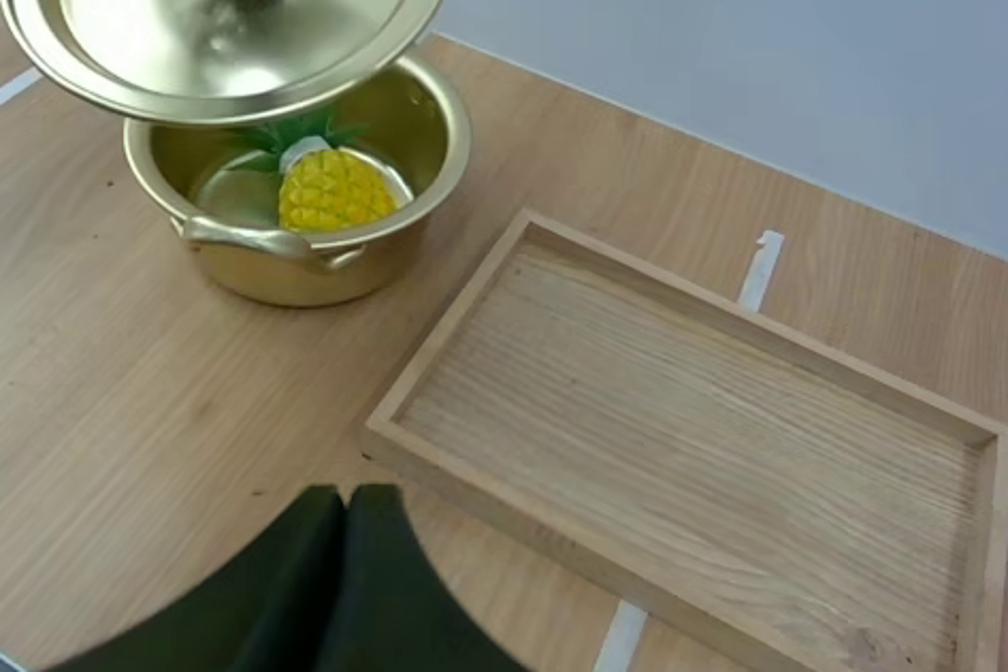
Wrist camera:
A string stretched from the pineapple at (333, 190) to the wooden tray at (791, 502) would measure 25.2 centimeters.
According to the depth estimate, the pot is 45.0 centimeters from the camera.
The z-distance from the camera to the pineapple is 39.2 centimeters.
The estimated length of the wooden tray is 25.8 centimeters.
